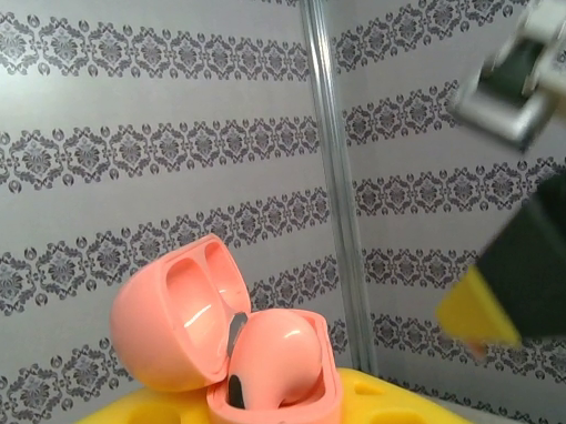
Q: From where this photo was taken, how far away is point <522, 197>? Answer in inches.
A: It's roughly 25.1 in from the lens.
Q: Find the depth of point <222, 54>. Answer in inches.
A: Its depth is about 27.9 in.
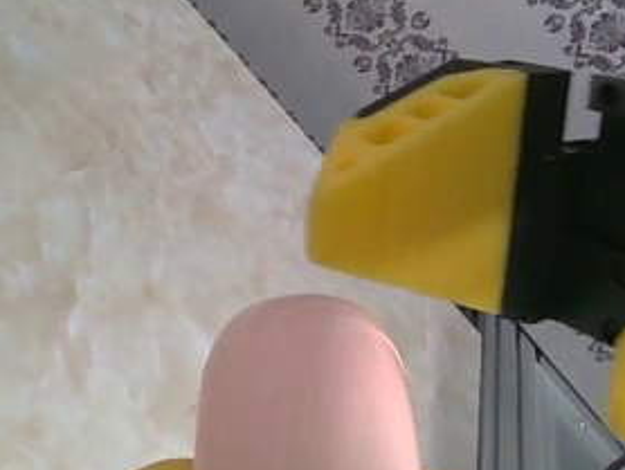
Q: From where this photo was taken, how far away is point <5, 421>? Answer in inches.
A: It's roughly 12.7 in from the lens.
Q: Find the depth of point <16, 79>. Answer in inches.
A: Its depth is about 16.6 in.
